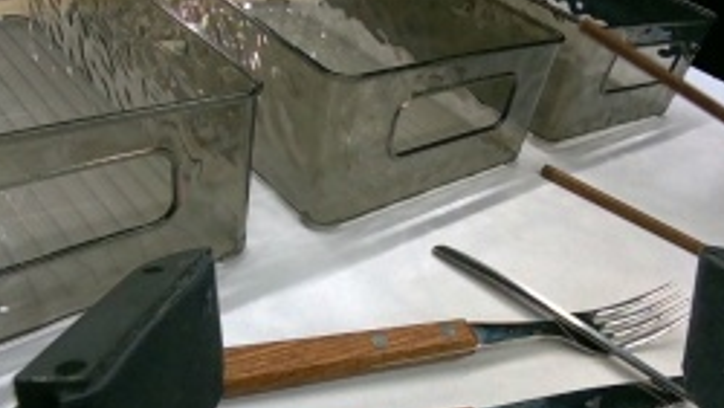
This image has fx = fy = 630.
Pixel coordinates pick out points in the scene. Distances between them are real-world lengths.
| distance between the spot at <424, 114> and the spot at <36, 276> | 18.3cm |
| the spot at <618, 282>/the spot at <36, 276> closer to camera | The spot at <36, 276> |
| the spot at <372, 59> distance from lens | 45.5cm |
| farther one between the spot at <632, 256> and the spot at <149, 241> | The spot at <632, 256> |
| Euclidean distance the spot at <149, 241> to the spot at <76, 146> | 4.9cm |
